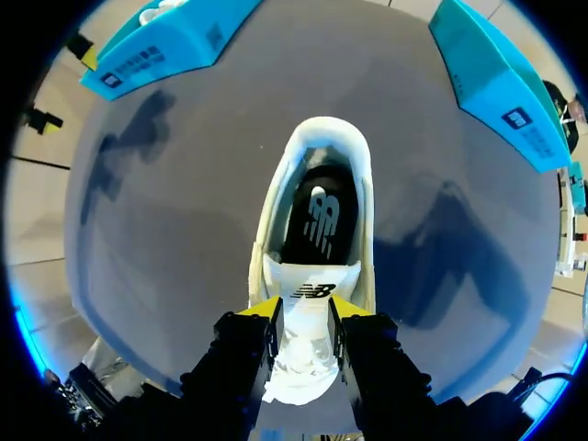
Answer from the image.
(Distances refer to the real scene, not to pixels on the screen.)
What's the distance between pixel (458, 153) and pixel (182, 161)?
386 mm.
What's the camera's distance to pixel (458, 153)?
201 mm.
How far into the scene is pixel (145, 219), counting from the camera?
211 mm.
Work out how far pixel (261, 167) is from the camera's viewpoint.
206 mm.
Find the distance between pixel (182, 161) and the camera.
208 mm.
